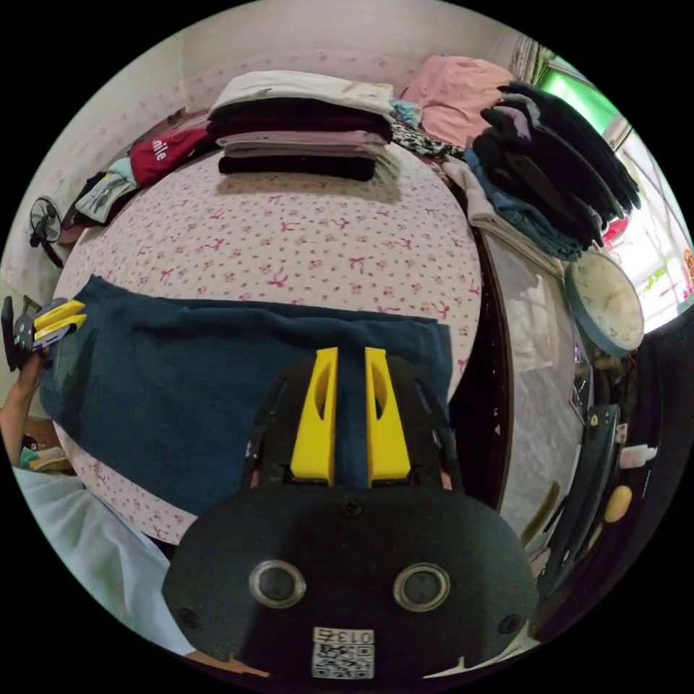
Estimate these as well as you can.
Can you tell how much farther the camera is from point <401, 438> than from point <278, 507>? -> Approx. 2.6 cm
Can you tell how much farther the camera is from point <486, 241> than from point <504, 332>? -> Approx. 4.2 cm
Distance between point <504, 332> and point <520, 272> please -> Approx. 17.0 cm
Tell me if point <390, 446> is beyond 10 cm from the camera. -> No
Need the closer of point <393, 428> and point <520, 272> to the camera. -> Point <393, 428>
